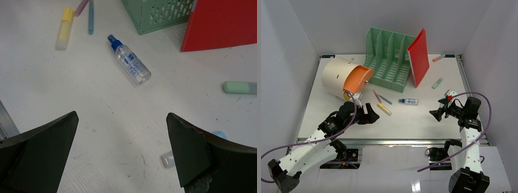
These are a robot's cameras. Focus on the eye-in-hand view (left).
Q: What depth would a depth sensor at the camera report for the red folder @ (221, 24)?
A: 31.2 centimeters
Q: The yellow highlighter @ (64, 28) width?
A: 2.4 centimeters
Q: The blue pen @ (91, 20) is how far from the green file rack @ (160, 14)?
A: 16.5 centimeters
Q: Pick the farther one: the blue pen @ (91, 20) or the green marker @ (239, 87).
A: the blue pen
